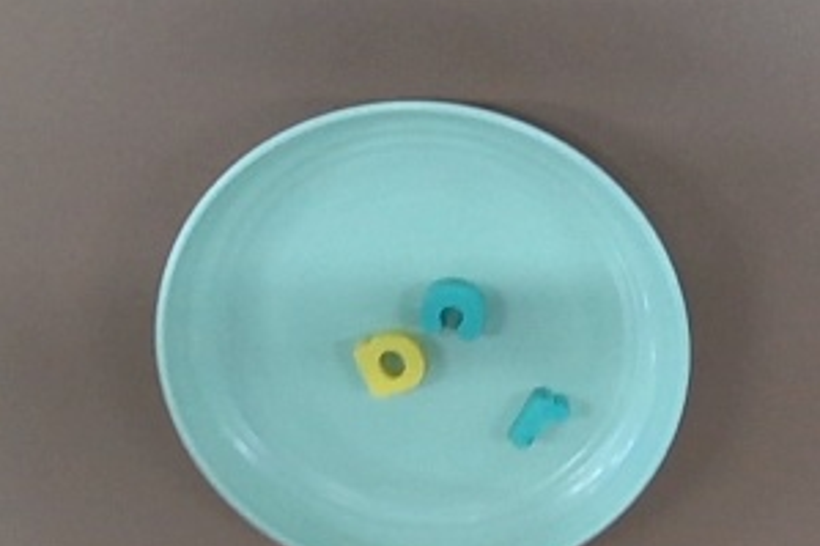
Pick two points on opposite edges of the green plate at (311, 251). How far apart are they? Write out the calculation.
True size ≈ 19.4 cm
Edge pixels: (157, 344), (686, 344)
Apparent size = 686 - 157 = 529 px
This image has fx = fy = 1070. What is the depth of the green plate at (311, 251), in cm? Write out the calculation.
Distance from the camera = focal length × true size / apparent size = 1070 × 19.4 / 529 = 39.2 cm
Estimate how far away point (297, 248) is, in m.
0.40
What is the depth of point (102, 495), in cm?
45.4
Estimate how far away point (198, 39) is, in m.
0.37
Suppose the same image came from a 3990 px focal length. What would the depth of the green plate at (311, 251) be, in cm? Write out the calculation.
Distance from the camera = focal length × true size / apparent size = 3990 × 19.4 / 529 = 146.3 cm
